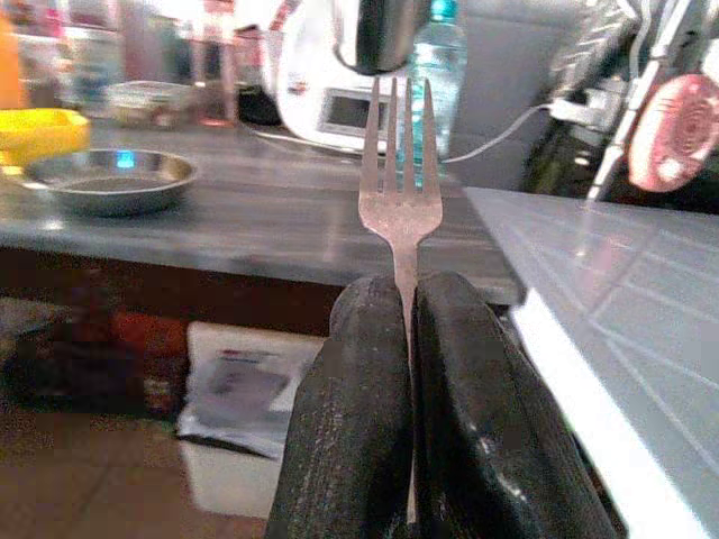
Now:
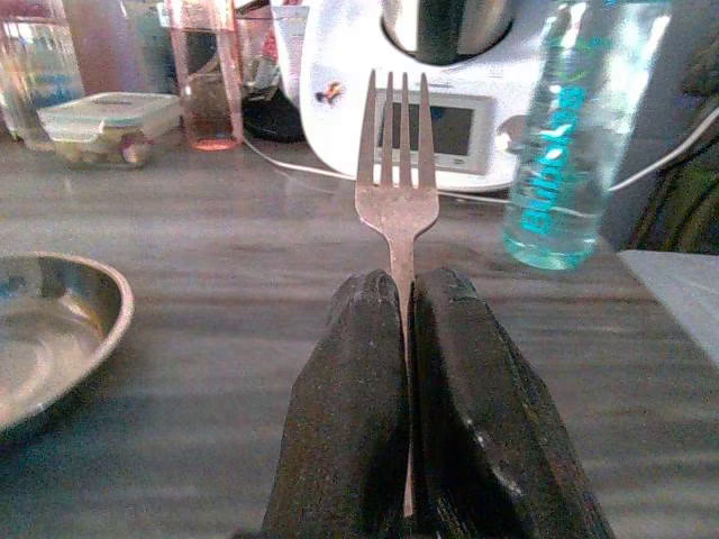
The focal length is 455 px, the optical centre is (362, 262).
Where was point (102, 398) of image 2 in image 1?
[190, 205]
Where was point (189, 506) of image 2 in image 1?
[238, 230]
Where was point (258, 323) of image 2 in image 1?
[259, 192]
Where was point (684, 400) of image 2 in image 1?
[457, 225]
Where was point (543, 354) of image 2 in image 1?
hidden
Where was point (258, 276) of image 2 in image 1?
[256, 179]
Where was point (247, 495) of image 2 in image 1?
[261, 229]
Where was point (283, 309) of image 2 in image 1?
[271, 189]
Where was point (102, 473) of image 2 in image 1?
[200, 221]
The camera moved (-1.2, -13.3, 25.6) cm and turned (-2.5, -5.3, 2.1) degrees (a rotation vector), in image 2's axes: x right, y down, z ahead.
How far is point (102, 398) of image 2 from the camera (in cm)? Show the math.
Match in image 1: (190, 205)
Lens distortion: small
With the camera's turn undone = (190, 205) rotated by (2.5, 5.3, -2.1) degrees = (233, 192)
Parallax in y = 192 - 398 = -206 px
Pixels from centre = 192 - 262 = -70 px
Depth = (focal length × move down - pixels from centre × move ahead) / parallax = (455 × (-13.3) - (-70) × 25.6) / (-206) = (-6051.5 - (-1792)) / (-206) = -4259.5 / (-206) = 20.7 cm
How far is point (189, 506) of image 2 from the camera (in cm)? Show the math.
Match in image 1: (238, 230)
Lens distortion: small
With the camera's turn undone = (238, 230) rotated by (2.5, 5.3, -2.1) degrees = (280, 215)
Parallax in y = 215 - 506 = -291 px
Pixels from centre = 215 - 262 = -47 px
Depth = (focal length × move down - pixels from centre × move ahead) / parallax = (455 × (-13.3) - (-47) × 25.6) / (-291) = (-6051.5 - (-1203.2)) / (-291) = -4848.3 / (-291) = 16.7 cm
